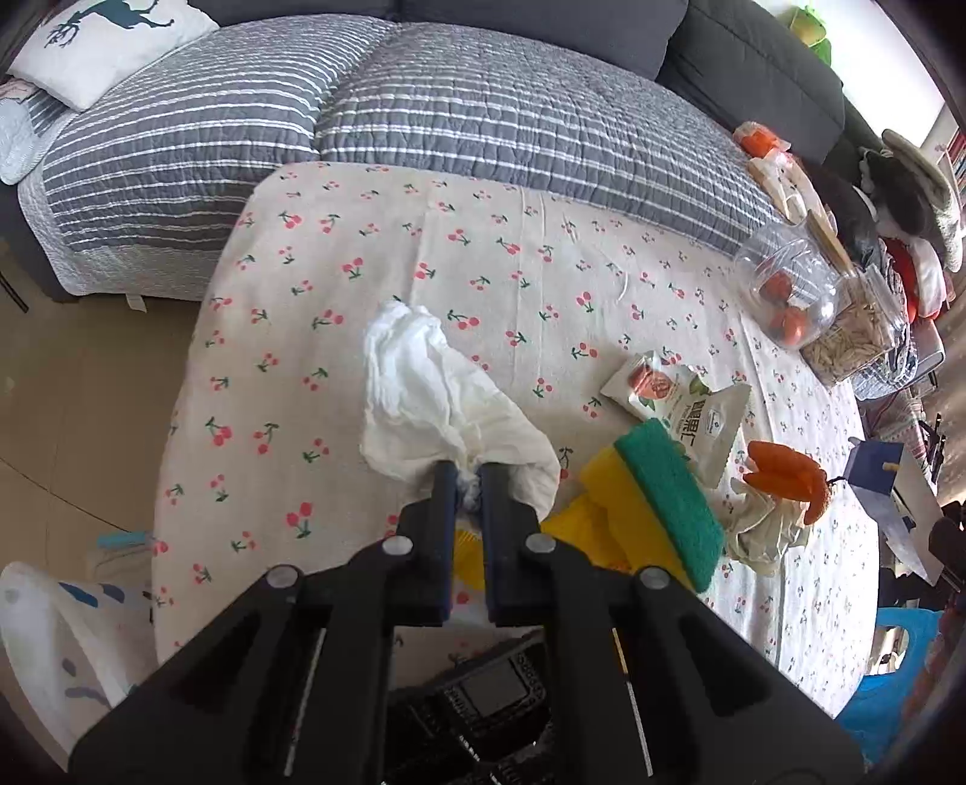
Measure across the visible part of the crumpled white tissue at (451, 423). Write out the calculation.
Actual span ≈ 5.0 cm
Opposite edges: (392, 479), (494, 384)
Apparent span = √((494 - 392)² + (479 - 384)²) = 139 px
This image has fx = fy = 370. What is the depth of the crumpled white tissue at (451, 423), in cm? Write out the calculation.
Depth = focal length · actual span / apparent span = 370 · 5.0 / 139 = 13.3 cm
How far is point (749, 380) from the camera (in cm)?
25.3
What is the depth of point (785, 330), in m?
0.274
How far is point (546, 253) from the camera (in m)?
0.258
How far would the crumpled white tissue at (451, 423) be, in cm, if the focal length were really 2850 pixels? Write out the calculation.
Depth = focal length · actual span / apparent span = 2850 · 5.0 / 139 = 102.5 cm
